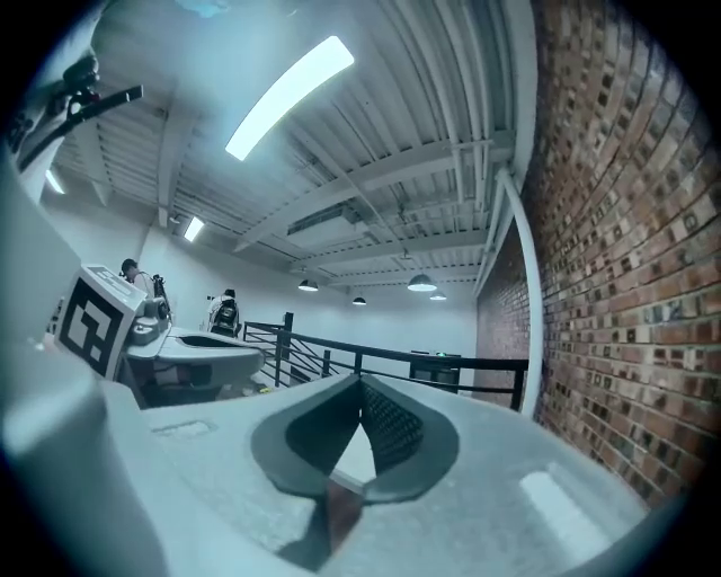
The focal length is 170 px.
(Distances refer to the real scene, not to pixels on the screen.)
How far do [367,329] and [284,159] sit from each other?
597.3 cm

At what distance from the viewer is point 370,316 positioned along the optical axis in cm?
667.7

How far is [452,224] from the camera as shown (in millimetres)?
2693

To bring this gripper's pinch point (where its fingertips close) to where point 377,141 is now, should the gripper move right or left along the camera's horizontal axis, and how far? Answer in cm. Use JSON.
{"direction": "right", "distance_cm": 17.4}

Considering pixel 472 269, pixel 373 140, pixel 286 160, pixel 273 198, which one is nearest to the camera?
pixel 373 140

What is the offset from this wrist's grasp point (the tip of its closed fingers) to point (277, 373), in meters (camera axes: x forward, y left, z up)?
(2.187, 1.270, -1.188)

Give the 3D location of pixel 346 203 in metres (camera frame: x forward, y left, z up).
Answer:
(2.411, 0.235, 1.342)

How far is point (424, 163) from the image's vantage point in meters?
1.333

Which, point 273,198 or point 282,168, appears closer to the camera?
point 282,168

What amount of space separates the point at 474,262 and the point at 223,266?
6555mm

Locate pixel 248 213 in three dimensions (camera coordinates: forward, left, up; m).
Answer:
(2.738, 2.165, 1.495)

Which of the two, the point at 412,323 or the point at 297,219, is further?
the point at 412,323

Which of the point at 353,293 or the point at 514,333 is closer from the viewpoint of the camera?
the point at 514,333

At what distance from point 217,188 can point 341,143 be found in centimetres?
215.1

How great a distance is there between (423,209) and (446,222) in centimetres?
87.2

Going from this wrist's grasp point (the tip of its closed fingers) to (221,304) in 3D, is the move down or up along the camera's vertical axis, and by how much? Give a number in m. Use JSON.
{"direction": "down", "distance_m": 0.112}

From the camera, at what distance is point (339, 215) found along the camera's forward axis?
92.13 inches

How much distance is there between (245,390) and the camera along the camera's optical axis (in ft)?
6.624

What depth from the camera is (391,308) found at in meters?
6.434

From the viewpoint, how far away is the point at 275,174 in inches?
73.86

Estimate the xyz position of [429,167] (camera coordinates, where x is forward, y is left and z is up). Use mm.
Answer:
(1358, -649, 1192)

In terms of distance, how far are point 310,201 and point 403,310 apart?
5117mm

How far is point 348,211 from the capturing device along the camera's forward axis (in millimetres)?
2409

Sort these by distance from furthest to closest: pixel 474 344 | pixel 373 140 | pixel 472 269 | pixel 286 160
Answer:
pixel 474 344, pixel 472 269, pixel 286 160, pixel 373 140

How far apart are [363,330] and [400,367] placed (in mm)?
2062

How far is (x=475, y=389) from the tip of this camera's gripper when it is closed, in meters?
1.484

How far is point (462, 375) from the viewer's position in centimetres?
540.4
